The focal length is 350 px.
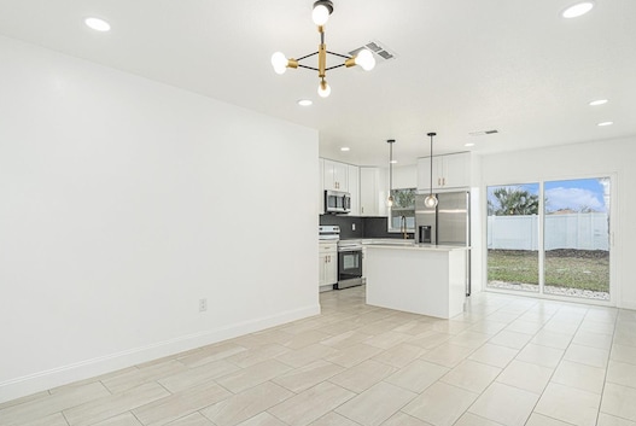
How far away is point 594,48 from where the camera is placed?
2.86 metres

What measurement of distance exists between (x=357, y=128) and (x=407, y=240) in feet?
12.0

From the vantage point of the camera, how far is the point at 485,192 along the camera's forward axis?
7009 millimetres

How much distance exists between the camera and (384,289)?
5.44m

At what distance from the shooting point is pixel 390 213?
26.2 feet

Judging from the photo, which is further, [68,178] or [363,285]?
[363,285]

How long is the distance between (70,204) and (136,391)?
159 centimetres

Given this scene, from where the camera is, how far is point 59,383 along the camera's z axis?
2572 mm

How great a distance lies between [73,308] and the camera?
2.69 metres

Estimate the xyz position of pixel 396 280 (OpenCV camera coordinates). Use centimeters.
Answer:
(117, 103, 532)

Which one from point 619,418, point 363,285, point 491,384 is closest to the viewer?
point 619,418

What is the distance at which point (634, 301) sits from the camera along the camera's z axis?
18.2ft

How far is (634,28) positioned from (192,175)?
3.67 m

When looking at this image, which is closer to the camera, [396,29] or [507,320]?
[396,29]

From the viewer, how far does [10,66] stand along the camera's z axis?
2.47 meters

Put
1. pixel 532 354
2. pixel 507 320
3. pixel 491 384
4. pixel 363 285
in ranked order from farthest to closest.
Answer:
pixel 363 285
pixel 507 320
pixel 532 354
pixel 491 384

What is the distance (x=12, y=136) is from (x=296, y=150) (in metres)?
3.02

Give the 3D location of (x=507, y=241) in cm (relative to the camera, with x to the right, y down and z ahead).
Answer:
(352, 56, 676)

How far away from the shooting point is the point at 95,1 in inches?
83.2

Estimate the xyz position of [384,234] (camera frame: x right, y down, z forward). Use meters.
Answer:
(1.53, 0.52, 8.28)

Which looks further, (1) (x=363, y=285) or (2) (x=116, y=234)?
(1) (x=363, y=285)

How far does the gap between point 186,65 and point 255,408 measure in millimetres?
2813

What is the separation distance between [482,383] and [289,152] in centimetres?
329
